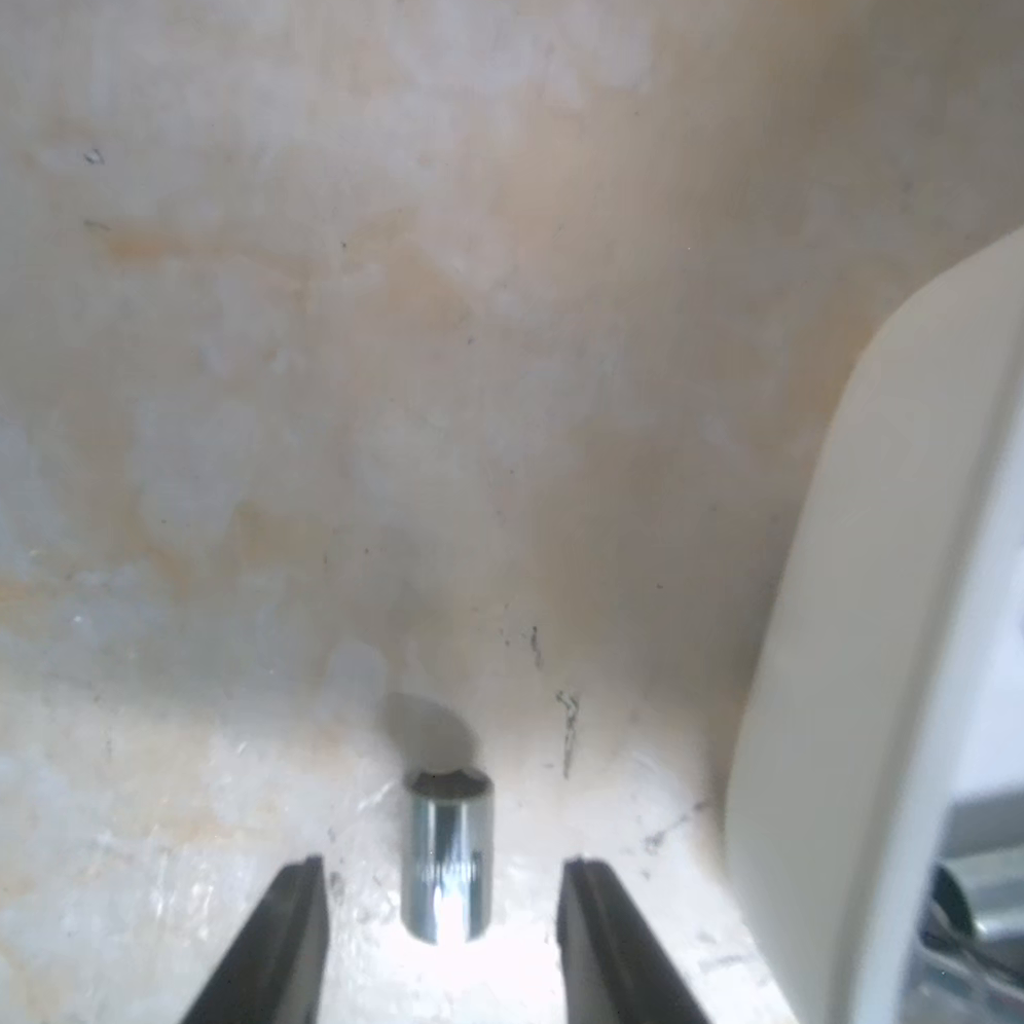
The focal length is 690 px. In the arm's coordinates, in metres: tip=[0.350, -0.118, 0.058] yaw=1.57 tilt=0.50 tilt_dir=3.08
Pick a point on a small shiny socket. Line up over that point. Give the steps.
Small shiny socket: pixel (448, 869)
Going straight down, the gripper lands at: (454, 806)
Error right in the image: about -0.001 m
Error up in the image: about -0.011 m
Image right, in the arm's axes = (cos(yaw), sin(yaw)) = (cos(1.57), sin(1.57)) = (0.001, 1.000)
Image up, in the arm's axes = (-sin(yaw), cos(yaw)) = (-1.000, 0.001)
Move = error right * image right + error up * image up = -0.001 * (0.001, 1.000) + (-0.011) * (-1.000, 0.001) = (0.011, -0.001) m
New position = tip + move = (0.350, -0.118) + (0.011, -0.001) = (0.361, -0.119) m
Distance to move = sqrt(0.011^2 + (-0.001)^2) = 0.011 m
Lined up already (within 0.02 m)? 0.011 < 0.02, so yes
